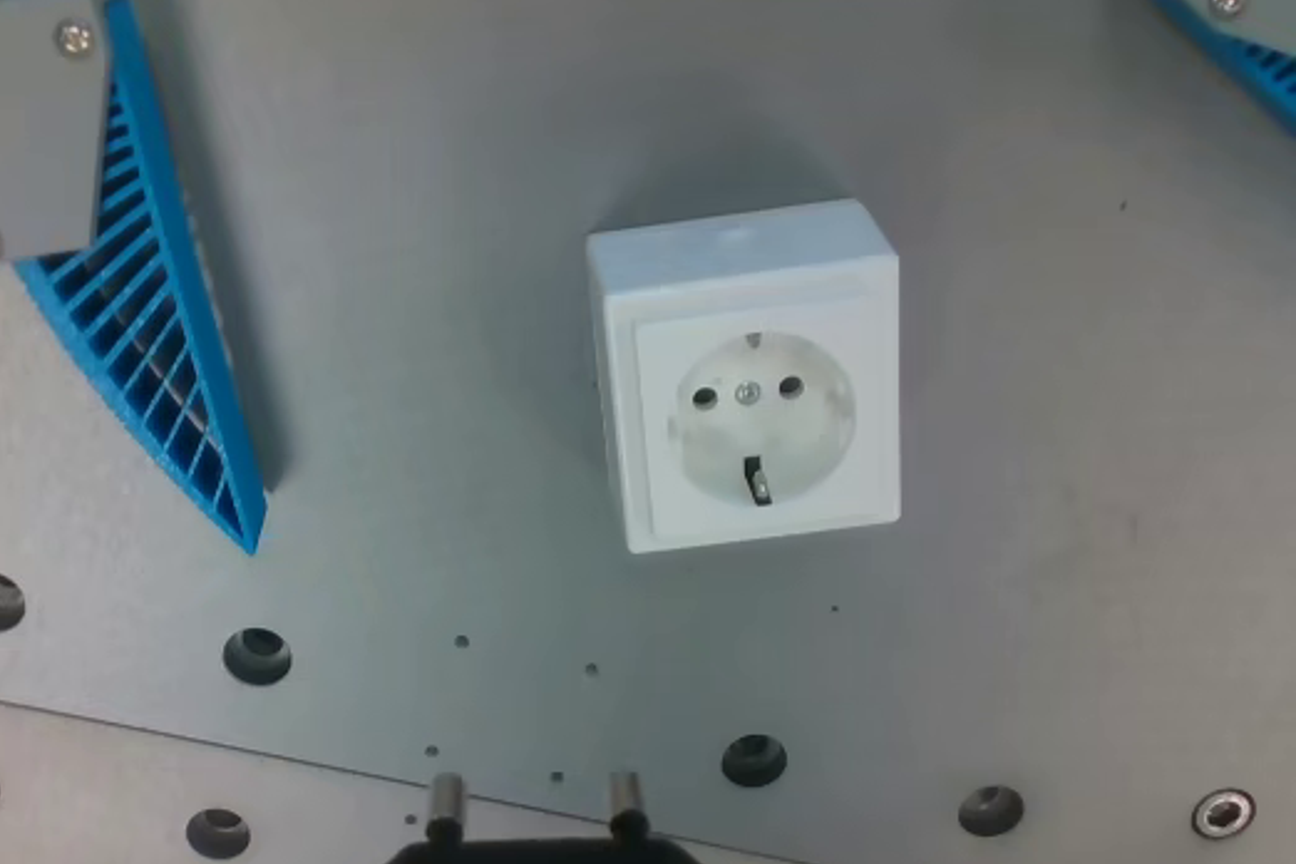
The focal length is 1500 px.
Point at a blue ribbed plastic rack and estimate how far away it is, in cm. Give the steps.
Pixel: (130, 306)
Edges: (43, 312), (199, 270)
Apparent size = √((199 − 43)² + (312 − 270)²) = 162 px
Real size ≈ 3.5 cm
Distance = focal length × real size / apparent size = 1500 × 3.5 / 162 = 32.4 cm
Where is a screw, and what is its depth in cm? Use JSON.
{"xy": [73, 38], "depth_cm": 29.5}
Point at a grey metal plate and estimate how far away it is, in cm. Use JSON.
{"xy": [1066, 629], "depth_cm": 40.1}
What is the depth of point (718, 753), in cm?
41.9
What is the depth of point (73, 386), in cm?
36.9
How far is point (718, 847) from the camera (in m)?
0.434
